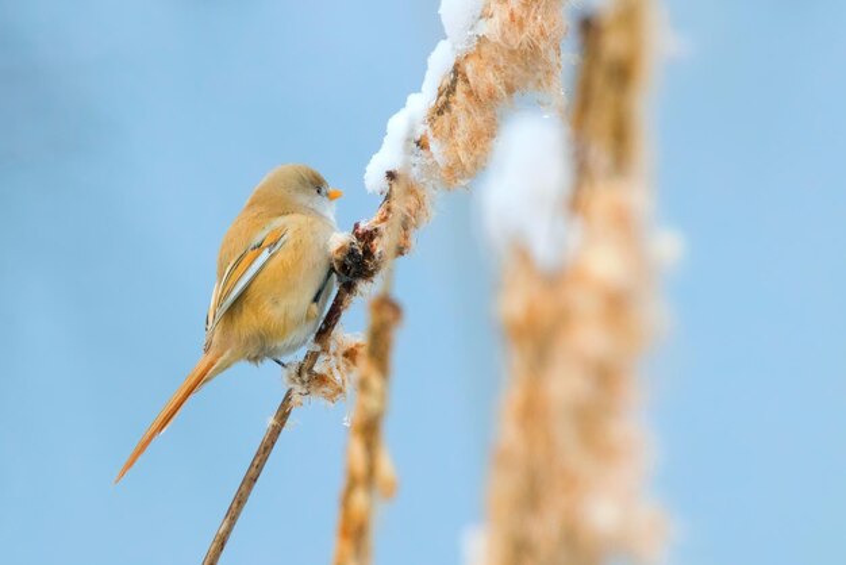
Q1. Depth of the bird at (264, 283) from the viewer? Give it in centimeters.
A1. 56.1 cm

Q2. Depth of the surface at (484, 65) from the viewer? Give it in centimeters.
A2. 37.0 cm

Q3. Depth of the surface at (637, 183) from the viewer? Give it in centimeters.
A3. 23.9 cm

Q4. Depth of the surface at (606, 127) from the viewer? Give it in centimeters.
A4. 23.9 cm

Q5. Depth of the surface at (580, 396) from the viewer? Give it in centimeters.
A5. 23.6 cm

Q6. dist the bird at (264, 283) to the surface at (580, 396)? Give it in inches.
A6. 13.2 in

